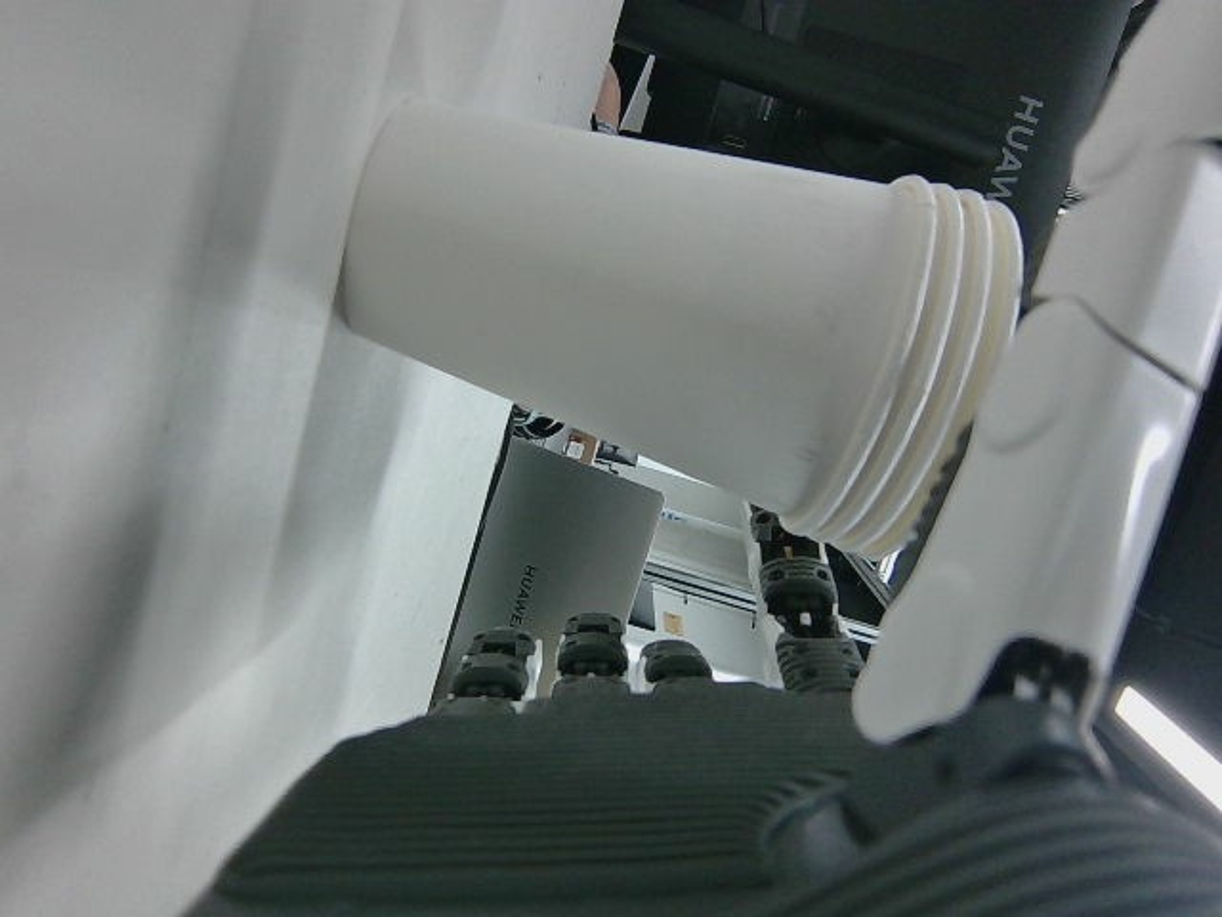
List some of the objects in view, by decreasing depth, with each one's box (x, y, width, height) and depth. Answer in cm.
- silver laptop: [433, 439, 230, 260], 87.9 cm
- white paper cup: [344, 101, 595, 436], 16.1 cm

